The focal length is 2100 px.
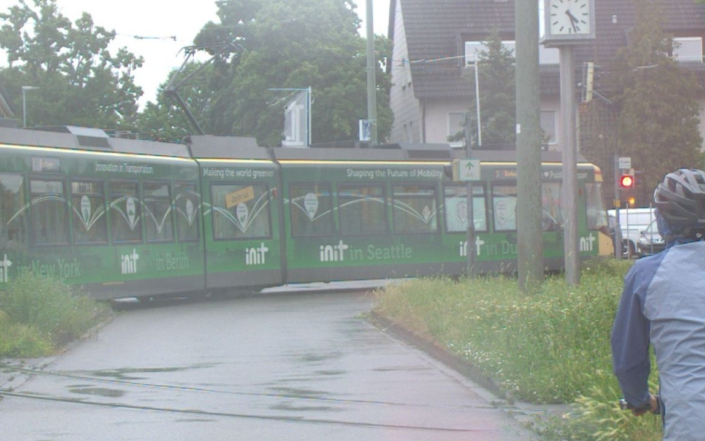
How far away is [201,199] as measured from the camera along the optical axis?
42.6m

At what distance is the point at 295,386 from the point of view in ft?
63.5

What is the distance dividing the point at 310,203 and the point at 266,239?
1934 mm

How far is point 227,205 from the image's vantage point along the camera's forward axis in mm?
44239

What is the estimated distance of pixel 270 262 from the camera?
45.5m

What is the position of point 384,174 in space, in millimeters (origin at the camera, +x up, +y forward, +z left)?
(1061, 48713, -743)

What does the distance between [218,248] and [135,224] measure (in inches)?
177

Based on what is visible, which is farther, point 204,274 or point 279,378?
point 204,274

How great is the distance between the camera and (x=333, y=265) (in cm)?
4727

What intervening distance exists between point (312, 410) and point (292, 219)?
98.9 ft

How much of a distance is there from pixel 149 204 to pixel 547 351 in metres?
22.4

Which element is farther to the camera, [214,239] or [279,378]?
[214,239]

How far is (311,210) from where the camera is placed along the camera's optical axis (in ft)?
154

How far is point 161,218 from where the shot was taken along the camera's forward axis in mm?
40432

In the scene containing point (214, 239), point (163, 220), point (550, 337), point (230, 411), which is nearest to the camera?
point (230, 411)

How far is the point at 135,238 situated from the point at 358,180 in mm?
9724

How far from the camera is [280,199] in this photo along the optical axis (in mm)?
46062

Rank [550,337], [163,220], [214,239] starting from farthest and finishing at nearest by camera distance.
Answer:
1. [214,239]
2. [163,220]
3. [550,337]

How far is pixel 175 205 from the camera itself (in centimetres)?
4115

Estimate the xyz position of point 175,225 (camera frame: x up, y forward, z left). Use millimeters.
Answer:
(-88, 40686, 3443)

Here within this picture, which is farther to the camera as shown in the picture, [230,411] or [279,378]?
[279,378]

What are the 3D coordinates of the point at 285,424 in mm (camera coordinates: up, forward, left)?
(-1500, 15549, 493)

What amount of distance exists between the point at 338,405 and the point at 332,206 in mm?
30173
